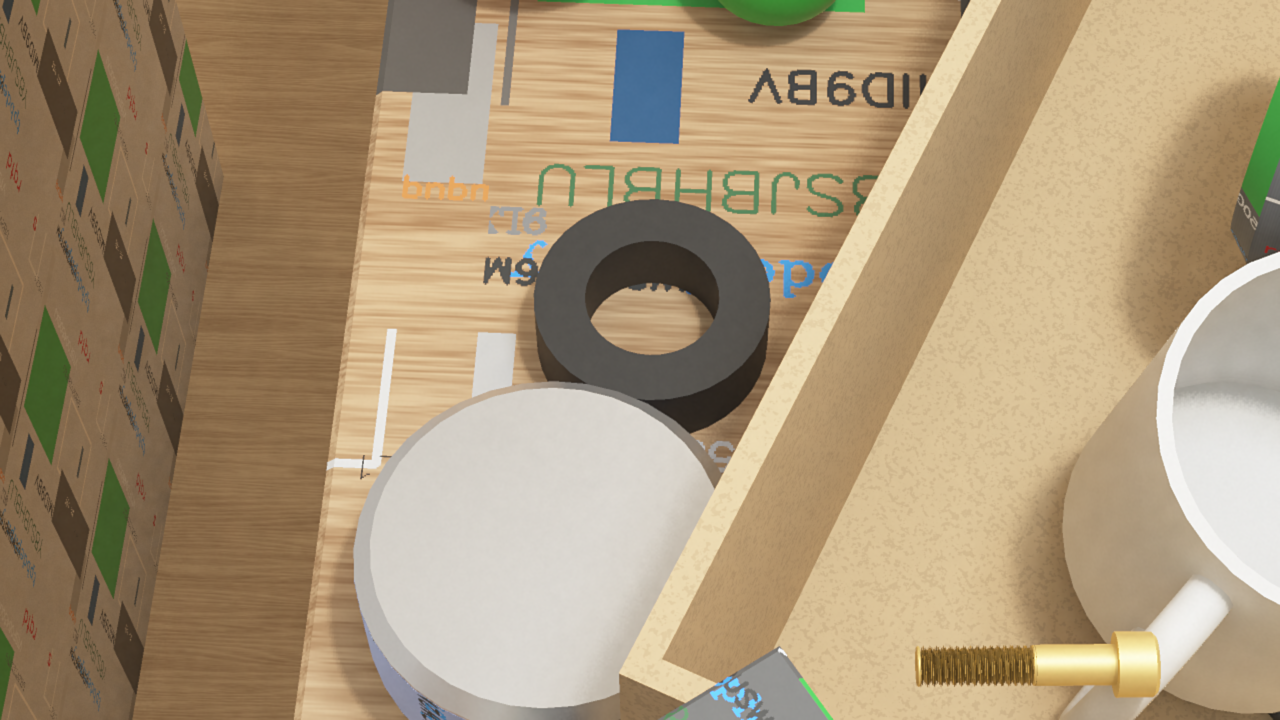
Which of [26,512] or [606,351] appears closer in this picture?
[606,351]

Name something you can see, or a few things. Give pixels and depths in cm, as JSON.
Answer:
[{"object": "bolt", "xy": [1050, 665], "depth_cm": 44.8}]

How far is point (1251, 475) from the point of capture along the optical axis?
0.54 meters

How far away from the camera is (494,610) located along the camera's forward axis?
0.51 metres

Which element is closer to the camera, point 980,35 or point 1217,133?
point 980,35

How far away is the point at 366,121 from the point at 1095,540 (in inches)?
48.57

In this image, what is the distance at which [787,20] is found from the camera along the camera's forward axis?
61.5 cm

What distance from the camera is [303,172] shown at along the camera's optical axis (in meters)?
1.67

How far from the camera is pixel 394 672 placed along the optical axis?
1.666 feet

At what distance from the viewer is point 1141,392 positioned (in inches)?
19.00

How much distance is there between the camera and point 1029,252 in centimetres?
59.2

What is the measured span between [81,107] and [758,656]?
0.86 m

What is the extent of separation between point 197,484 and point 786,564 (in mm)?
1086

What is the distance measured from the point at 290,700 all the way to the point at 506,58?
2.971ft

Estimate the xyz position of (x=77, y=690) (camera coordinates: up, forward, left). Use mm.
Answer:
(-184, 1329, 314)

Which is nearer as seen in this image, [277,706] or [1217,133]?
[1217,133]

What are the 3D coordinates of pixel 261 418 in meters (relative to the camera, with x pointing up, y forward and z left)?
(-0.038, 1.568, 0.249)

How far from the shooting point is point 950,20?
0.63 metres
